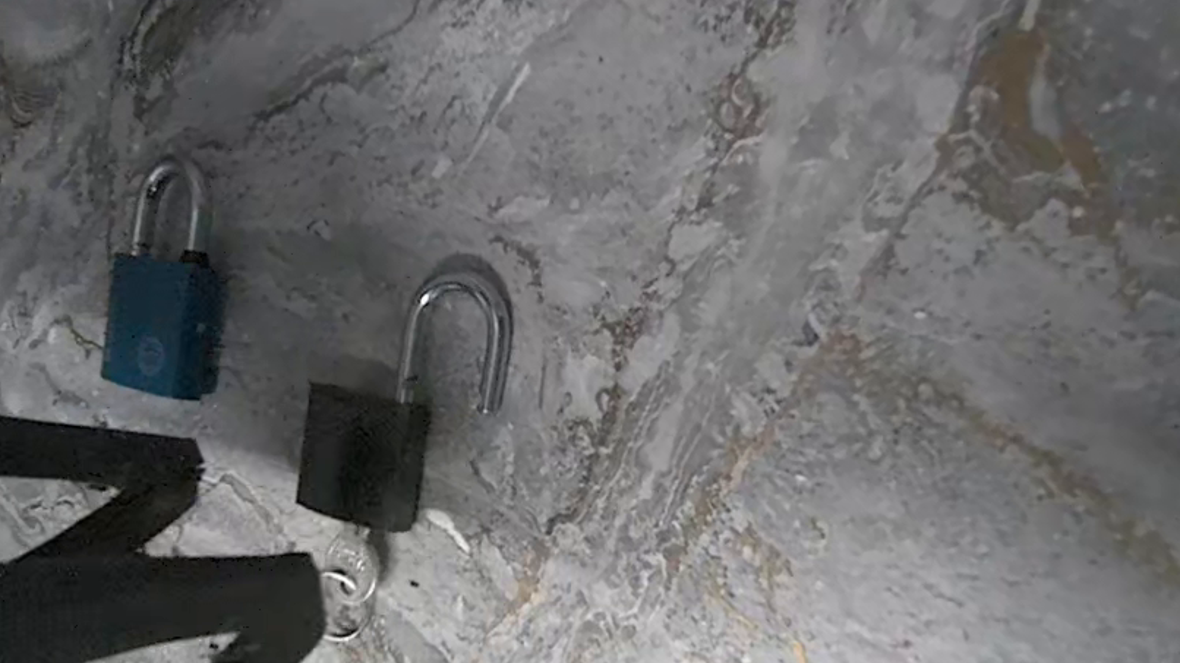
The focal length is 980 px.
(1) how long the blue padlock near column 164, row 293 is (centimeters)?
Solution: Somewhere around 6.6 cm.
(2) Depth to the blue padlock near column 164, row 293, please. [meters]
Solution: The depth is 0.266 m.
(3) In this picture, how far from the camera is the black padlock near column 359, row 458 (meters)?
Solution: Close to 0.227 m.
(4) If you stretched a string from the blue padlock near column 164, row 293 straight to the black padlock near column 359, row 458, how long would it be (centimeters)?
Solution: About 8.3 cm.
